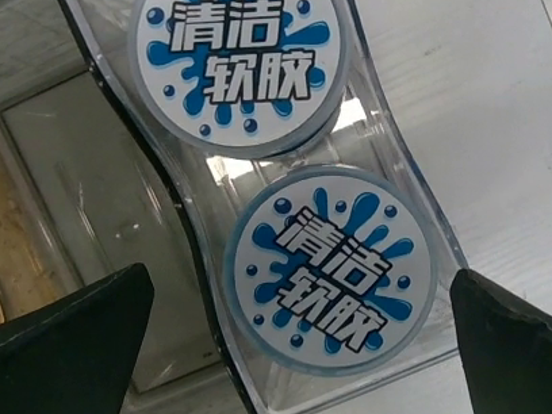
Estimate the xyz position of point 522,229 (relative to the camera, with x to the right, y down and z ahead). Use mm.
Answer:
(106, 10, 219)

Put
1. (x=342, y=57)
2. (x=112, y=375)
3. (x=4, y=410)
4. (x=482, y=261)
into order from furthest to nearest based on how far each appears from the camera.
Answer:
(x=482, y=261) > (x=342, y=57) > (x=112, y=375) > (x=4, y=410)

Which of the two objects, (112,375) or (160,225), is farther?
(160,225)

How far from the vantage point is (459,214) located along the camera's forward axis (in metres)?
0.222

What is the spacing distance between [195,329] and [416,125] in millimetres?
131

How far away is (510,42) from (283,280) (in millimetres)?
143

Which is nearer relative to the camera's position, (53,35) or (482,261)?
(53,35)

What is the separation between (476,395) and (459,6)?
16.0 cm

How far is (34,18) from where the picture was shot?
184 mm

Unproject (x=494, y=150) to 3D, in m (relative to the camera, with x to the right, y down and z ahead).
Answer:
(0.093, -0.024, 0.218)

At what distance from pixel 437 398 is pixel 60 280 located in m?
0.176

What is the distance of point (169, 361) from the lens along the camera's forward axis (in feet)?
0.791

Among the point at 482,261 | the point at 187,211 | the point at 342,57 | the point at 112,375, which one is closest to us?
the point at 112,375

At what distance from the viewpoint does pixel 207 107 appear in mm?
155

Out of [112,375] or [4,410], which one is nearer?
[4,410]

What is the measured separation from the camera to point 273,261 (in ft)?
0.515

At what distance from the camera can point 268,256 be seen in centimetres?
15.7

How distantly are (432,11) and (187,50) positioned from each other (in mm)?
115

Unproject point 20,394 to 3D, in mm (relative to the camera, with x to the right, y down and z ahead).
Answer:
(-42, 31, 91)

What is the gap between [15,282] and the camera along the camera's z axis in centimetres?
21.4

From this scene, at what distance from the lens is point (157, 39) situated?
155 millimetres

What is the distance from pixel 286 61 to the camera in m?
0.152

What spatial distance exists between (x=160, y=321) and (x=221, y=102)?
0.406 ft
